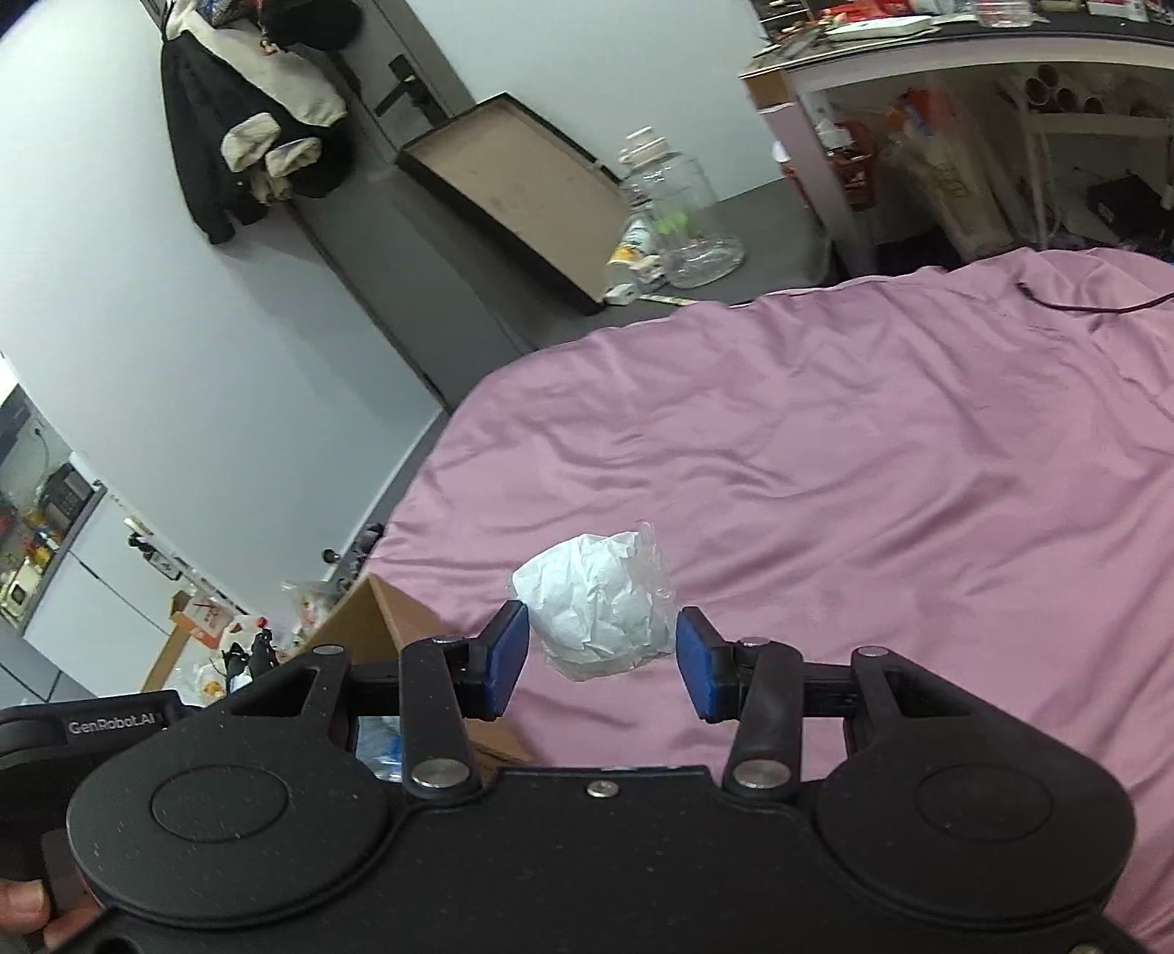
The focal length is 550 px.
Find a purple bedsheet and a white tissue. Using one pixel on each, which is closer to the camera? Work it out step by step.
Purple bedsheet: at (931, 465), depth ≈ 30.3 cm
White tissue: at (596, 597), depth ≈ 13.4 cm
Comparison: 13.4 < 30.3
Closer: white tissue
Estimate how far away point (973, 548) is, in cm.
25.8
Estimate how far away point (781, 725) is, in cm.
6.7
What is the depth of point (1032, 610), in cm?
21.6
